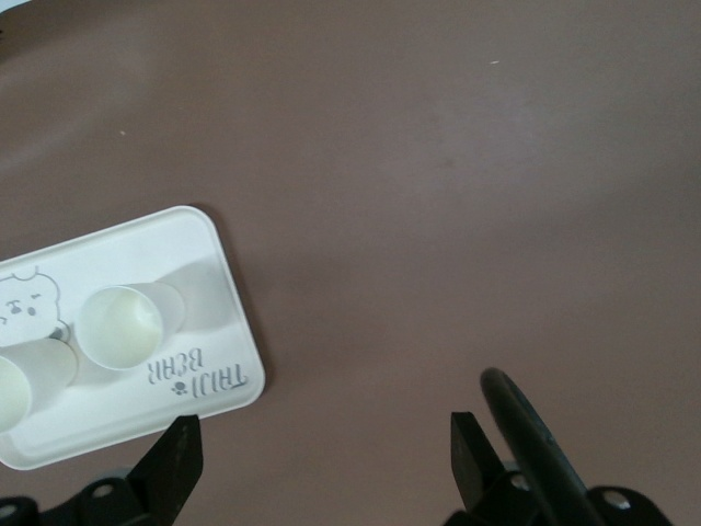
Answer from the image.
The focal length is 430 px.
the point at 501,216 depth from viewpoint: 44.0 cm
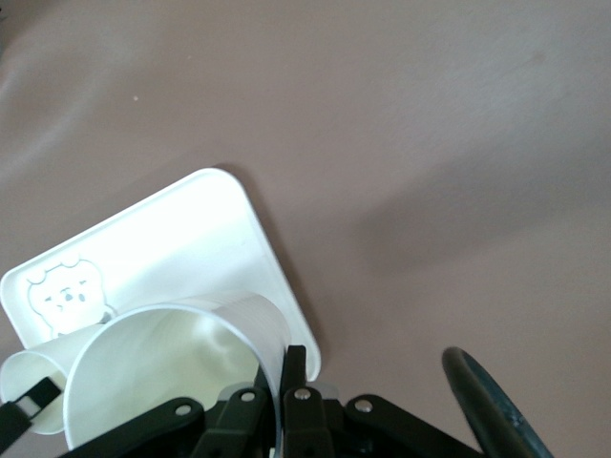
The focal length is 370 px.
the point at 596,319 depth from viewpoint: 29.2 cm
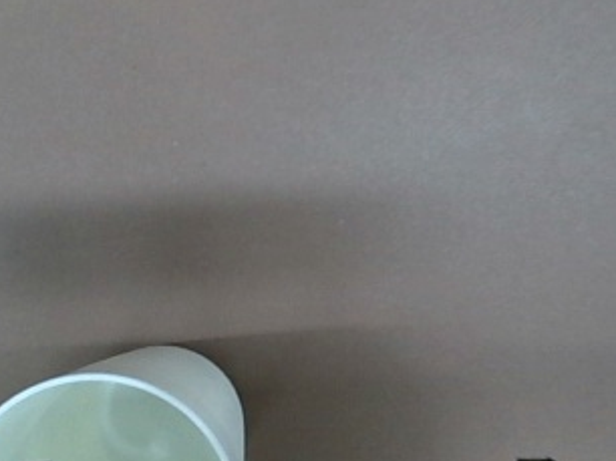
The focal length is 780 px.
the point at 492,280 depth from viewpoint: 27.4 cm
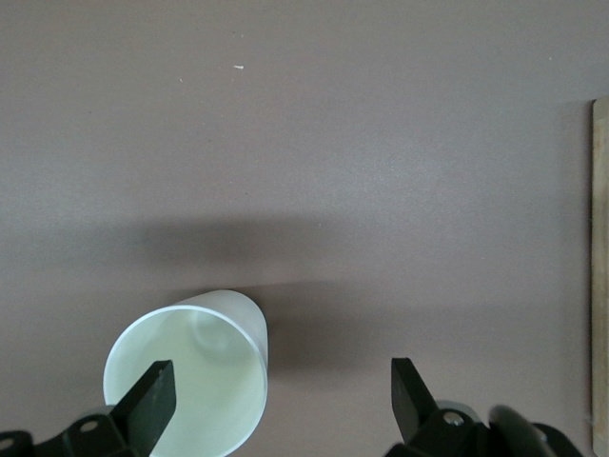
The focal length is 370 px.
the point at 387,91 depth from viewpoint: 23.8 cm
